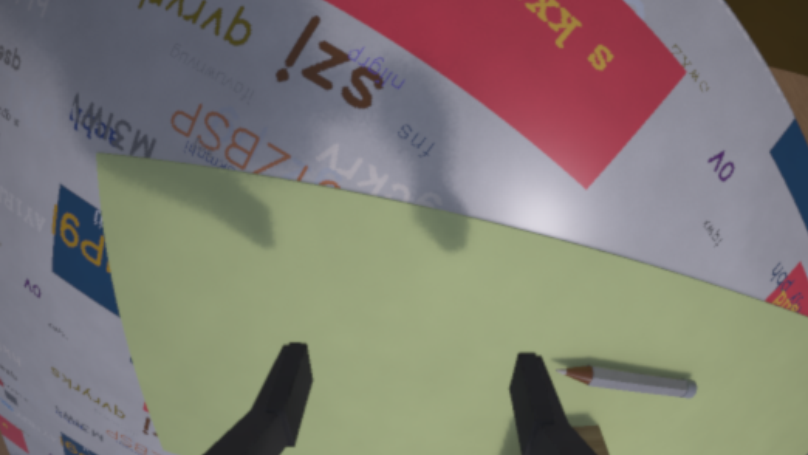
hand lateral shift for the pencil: 10.7 centimetres to the right.
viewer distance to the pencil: 18.5 centimetres.
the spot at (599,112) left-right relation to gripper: Right.
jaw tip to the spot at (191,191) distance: 10.7 centimetres.
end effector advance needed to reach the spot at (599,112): 5.1 centimetres.
